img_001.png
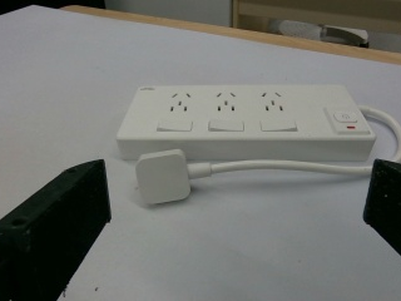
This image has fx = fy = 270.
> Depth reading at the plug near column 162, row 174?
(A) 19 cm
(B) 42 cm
A
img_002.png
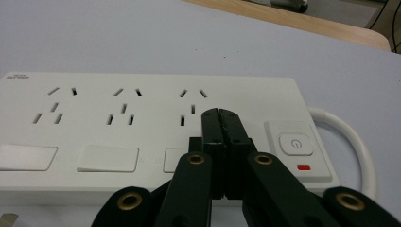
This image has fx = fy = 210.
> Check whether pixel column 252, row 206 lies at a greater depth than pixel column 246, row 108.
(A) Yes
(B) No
B
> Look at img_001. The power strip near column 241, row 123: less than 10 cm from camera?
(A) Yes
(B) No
B
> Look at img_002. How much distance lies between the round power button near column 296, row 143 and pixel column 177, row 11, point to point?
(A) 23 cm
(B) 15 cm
A
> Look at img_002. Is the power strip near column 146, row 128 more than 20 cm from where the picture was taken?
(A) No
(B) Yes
A
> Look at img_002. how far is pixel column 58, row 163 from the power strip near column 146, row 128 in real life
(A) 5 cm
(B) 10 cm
A
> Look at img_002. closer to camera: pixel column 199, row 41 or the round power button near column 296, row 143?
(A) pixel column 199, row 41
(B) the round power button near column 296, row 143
B
